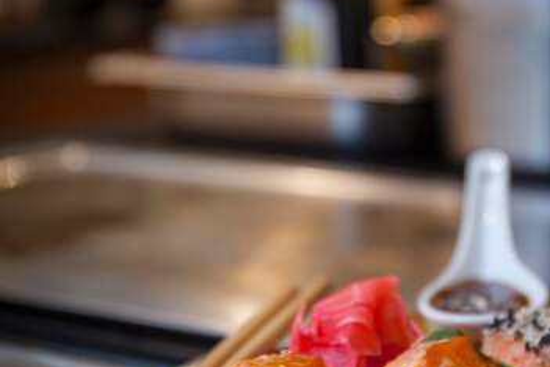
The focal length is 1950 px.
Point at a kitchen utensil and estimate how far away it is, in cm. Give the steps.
Location: (483, 243)
Edges: (472, 325), (495, 151)
Size in pixels = √((495 - 472)² + (325 - 151)²) = 176 px
True size ≈ 7.6 cm
Distance from the camera = focal length × true size / size in pixels = 1950 × 7.6 / 176 = 84.2 cm
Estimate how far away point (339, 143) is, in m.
1.262
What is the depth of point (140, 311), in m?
0.904
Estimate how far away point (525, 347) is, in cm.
74.0
